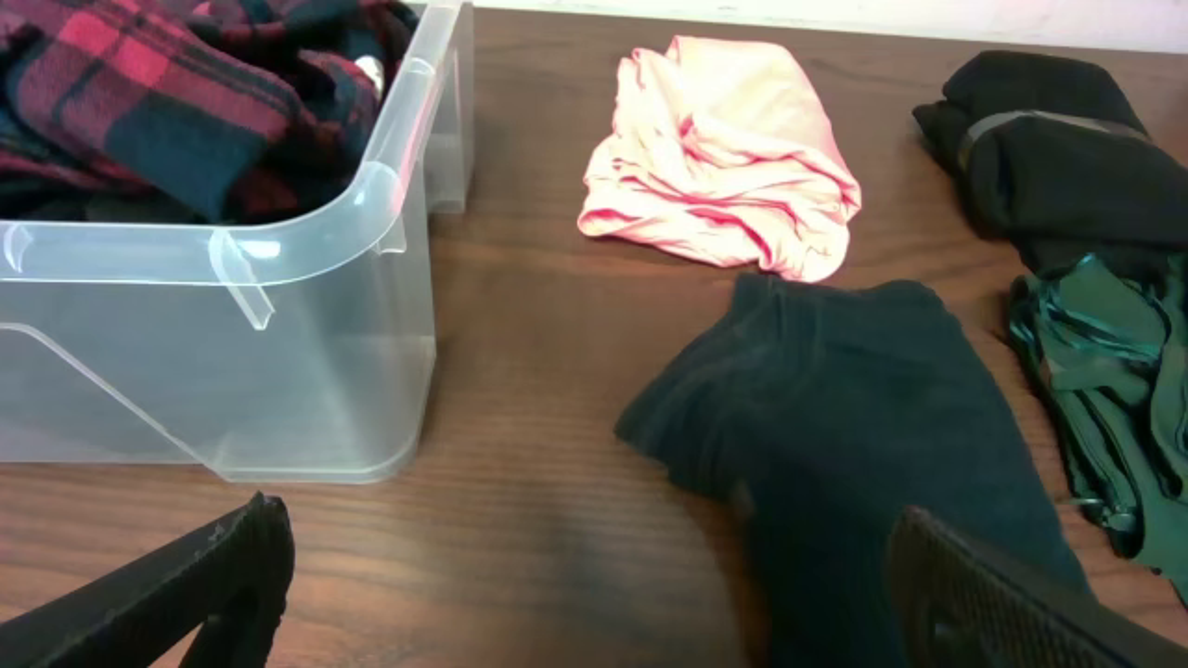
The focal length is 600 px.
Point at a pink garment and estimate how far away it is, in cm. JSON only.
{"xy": [719, 179], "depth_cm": 32.3}
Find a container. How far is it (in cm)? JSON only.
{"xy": [219, 349], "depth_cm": 15.8}
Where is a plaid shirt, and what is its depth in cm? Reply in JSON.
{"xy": [205, 101], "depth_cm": 18.7}
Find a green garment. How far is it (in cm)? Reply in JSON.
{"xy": [1099, 327], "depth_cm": 25.2}
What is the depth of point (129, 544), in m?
0.216
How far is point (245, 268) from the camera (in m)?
0.127
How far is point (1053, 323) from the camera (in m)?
0.260
